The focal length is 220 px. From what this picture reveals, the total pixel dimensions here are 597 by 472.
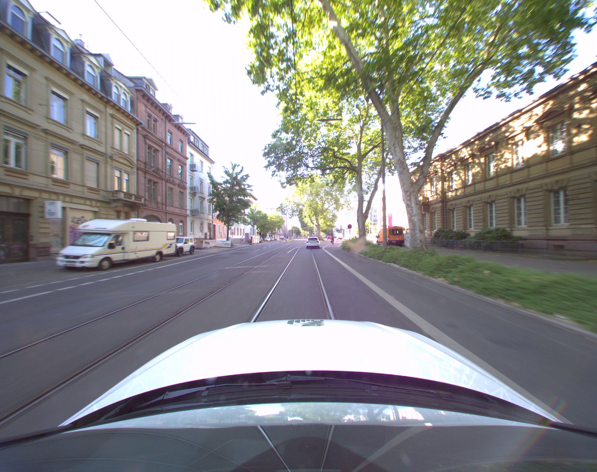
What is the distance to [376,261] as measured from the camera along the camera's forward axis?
1327 centimetres

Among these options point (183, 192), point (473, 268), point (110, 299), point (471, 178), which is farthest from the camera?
point (183, 192)

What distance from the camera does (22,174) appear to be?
43.4ft

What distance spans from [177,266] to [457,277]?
42.1 feet

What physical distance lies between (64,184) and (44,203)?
195cm

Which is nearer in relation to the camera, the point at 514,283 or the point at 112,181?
the point at 514,283

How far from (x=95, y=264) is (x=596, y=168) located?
1067 inches

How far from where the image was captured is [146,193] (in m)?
23.6

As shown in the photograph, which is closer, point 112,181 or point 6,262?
point 6,262

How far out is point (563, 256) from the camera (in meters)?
13.0

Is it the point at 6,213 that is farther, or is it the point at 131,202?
the point at 131,202

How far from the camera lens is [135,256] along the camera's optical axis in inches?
541

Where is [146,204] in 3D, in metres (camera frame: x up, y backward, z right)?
(3.14, -23.61, -16.48)

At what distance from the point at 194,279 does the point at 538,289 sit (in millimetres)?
9529

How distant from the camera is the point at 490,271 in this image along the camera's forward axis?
5.90 m

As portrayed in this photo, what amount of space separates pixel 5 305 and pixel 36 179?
13346 millimetres

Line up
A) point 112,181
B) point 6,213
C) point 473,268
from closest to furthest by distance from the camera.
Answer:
point 473,268, point 6,213, point 112,181

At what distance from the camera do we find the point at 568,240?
44.4 feet

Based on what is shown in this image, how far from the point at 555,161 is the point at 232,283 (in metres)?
20.6

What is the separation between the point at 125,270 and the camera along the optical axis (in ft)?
38.7

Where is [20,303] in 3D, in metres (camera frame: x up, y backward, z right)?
(-1.74, -5.74, -7.24)

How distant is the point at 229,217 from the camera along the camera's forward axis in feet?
122

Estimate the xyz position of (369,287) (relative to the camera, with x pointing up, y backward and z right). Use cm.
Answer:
(-151, -643, 193)
